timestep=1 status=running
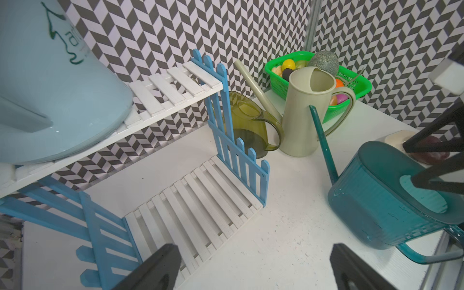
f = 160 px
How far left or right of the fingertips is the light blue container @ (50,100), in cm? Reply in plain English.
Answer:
Seen from the wrist camera, the light blue container @ (50,100) is offset from the fingertips by 16.8cm left.
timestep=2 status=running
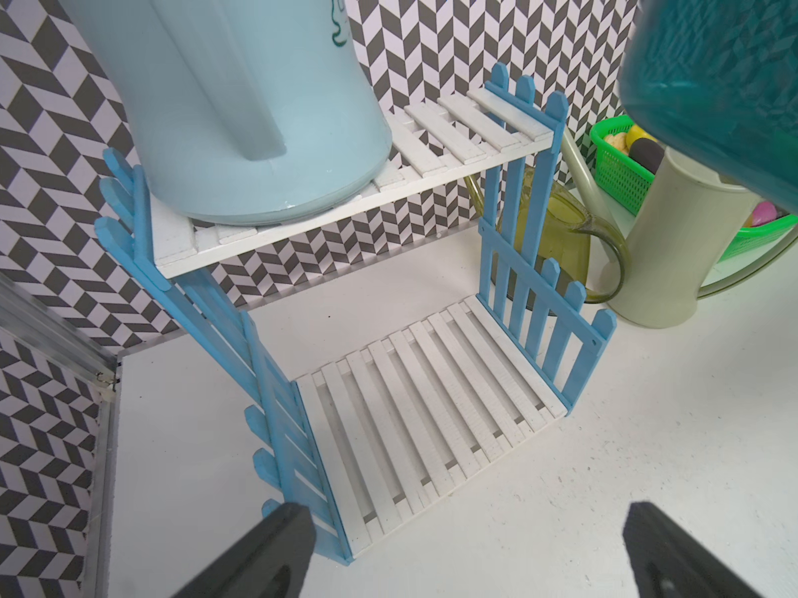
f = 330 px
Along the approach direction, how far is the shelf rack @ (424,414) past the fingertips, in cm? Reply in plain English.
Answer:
Looking down the gripper's axis, the fingertips are behind the shelf rack @ (424,414) by 25.9cm.
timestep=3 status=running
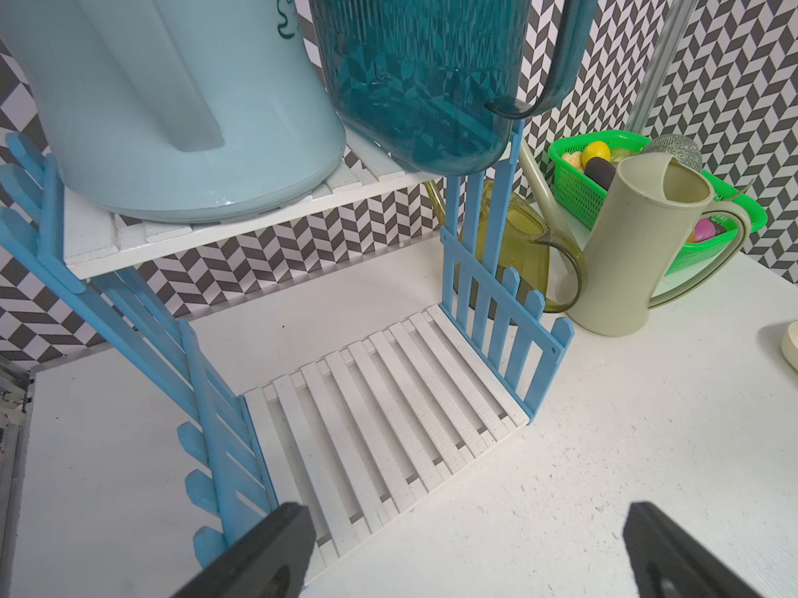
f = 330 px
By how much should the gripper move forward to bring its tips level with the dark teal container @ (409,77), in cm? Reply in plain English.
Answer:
Moving straight along its axis, the tool tip reaches the level of the dark teal container @ (409,77) after 15.3cm.
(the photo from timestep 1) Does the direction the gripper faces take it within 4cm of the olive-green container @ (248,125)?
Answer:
Nope
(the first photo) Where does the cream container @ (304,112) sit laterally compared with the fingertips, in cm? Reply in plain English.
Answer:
I need to move sideways to line up with the cream container @ (304,112), and the move is 16.3cm right.
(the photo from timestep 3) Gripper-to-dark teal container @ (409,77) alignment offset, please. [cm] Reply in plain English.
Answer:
Lining the jaws up with the dark teal container @ (409,77) requires a translation of 1.7cm left and 11.3cm up.
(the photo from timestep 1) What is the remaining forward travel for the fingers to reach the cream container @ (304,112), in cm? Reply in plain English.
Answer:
Projected onto the approach axis, the distance from the fingertips to the cream container @ (304,112) comes to 35.7cm.
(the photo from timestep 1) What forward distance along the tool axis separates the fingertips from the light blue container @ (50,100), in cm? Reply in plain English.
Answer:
The along-axis distance from the fingertips to the light blue container @ (50,100) works out to 8.3cm.
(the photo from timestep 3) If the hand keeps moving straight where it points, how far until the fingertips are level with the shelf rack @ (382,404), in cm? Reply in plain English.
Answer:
Moving straight along its axis, the tool tip reaches the level of the shelf rack @ (382,404) after 26.1cm.
